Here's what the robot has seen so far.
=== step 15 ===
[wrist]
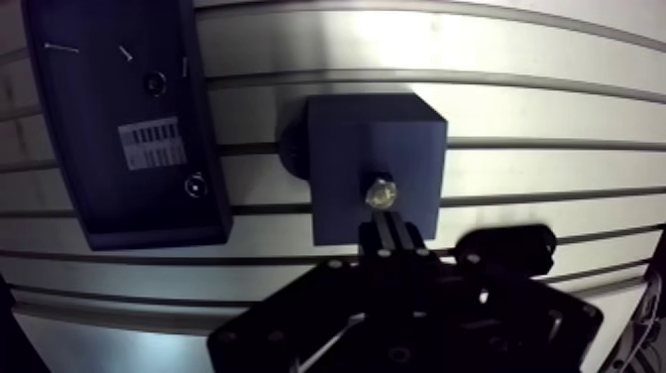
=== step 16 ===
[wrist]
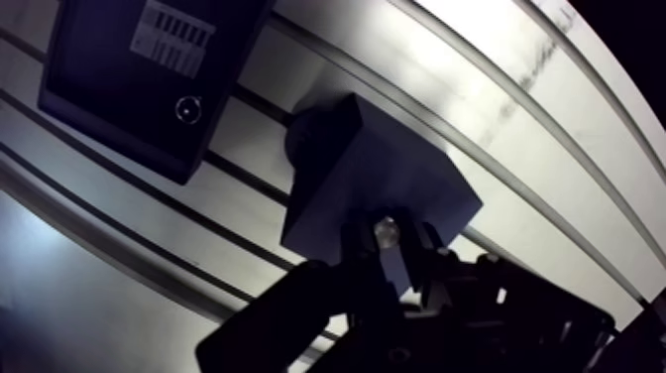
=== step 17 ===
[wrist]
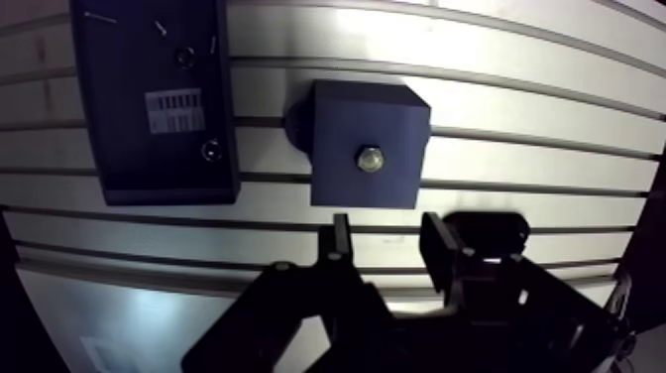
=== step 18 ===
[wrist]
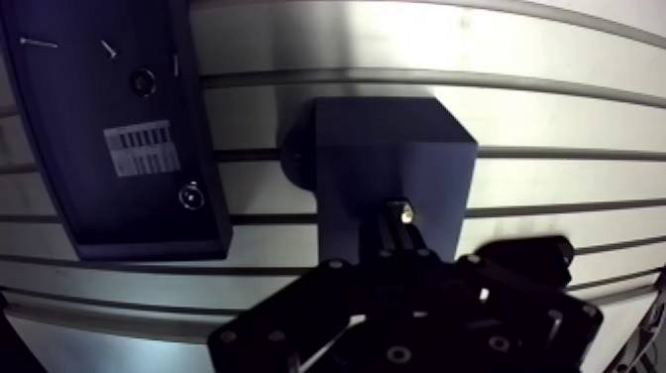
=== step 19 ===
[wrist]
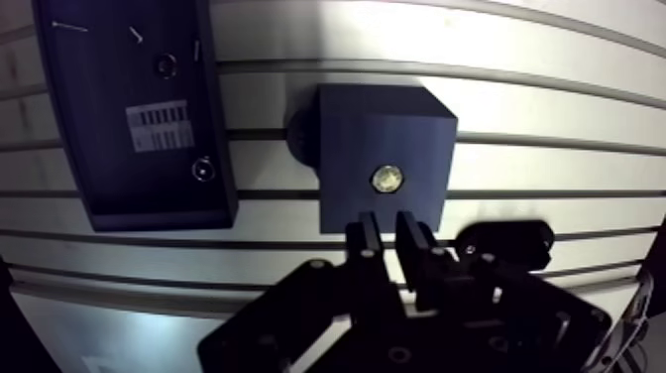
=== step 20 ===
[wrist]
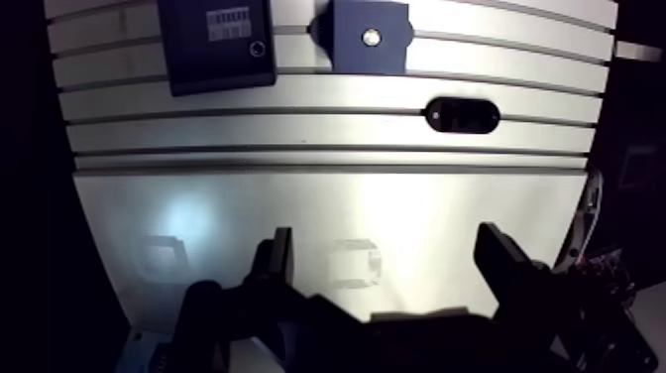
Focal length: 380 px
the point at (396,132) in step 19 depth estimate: 0.196 m
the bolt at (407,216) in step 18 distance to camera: 0.174 m
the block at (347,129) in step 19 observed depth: 0.195 m
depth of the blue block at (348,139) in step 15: 0.194 m
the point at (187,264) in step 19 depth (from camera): 0.329 m
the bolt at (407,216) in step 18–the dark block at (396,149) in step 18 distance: 0.033 m
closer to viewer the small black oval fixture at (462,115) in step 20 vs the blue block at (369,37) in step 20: The blue block
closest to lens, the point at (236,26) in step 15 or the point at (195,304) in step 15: The point at (236,26) in step 15
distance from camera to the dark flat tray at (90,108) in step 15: 0.243 m
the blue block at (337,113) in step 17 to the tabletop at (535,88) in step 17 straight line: 0.199 m
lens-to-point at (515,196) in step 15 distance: 0.294 m
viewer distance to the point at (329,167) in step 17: 0.247 m
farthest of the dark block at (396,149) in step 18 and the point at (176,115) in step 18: The point at (176,115) in step 18
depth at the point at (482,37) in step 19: 0.233 m
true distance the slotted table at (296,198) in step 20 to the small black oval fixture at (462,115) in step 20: 0.240 m
